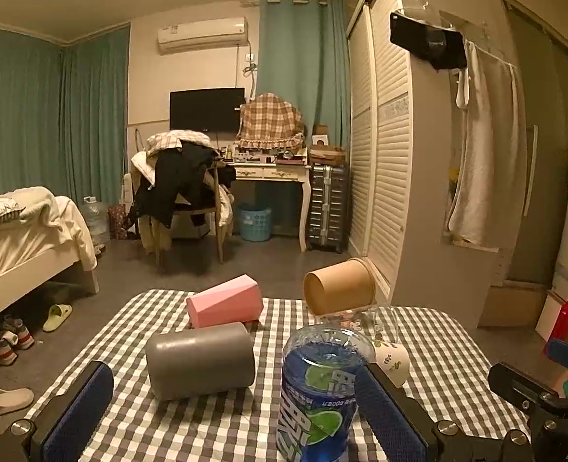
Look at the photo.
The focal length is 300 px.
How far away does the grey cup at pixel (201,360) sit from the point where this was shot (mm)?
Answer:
I'd say 243 millimetres.
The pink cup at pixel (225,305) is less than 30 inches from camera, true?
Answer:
yes
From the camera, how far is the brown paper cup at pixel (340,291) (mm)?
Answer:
Maybe 425 millimetres.
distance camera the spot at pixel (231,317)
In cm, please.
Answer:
Close to 39.2 centimetres.
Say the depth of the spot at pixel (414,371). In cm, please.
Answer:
It's roughly 33.1 centimetres from the lens.
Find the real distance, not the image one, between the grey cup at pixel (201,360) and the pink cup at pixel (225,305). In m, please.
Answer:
roughly 0.142 metres
